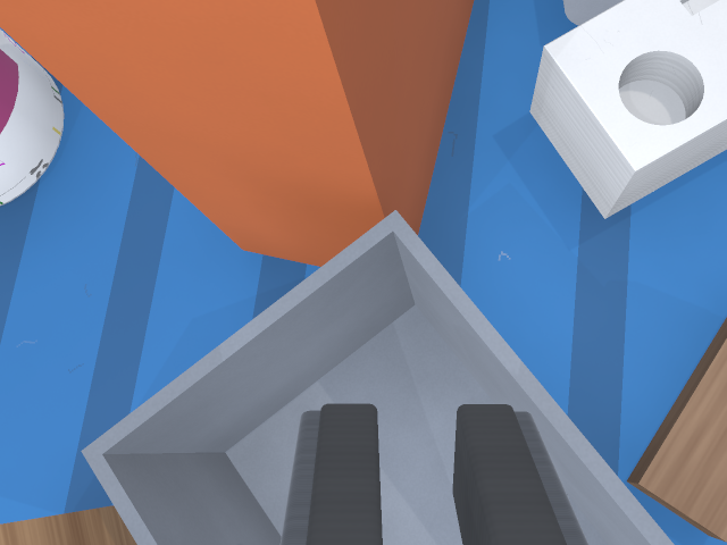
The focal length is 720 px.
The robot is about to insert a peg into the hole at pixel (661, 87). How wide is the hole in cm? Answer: 2.6 cm
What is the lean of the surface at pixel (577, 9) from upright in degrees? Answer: 0°
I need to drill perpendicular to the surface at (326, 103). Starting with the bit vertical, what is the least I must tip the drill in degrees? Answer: 90°
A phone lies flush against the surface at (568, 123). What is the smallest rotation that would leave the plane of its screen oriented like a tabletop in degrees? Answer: 90°
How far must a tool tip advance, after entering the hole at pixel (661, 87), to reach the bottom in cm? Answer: 1.9 cm
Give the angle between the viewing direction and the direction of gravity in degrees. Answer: 16°
